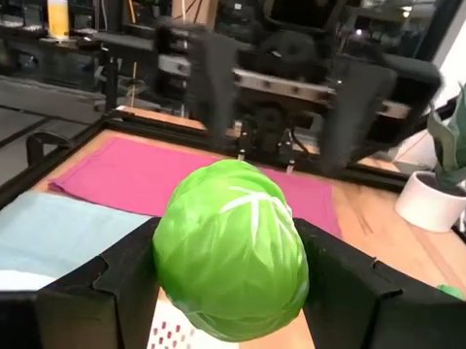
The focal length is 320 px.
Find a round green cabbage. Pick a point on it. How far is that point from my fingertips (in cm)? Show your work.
Where the fingertips would meet: pixel (228, 232), depth ≈ 11.0 cm
Round green cabbage: pixel (231, 249), depth ≈ 7.2 cm
Forward = object depth − fingertip depth = 7.2 − 11.0 = -3.8 cm
Right of the fingertips ≈ -0.3 cm
Down from the fingertips ≈ -0.2 cm
Straight-line distance = √(forward² + right² + down²) = √((-3.8)² + (-0.3)² + (-0.2)²) = 3.8 cm
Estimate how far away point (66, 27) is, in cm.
187.1
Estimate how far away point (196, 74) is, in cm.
20.3
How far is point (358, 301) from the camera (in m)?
0.06
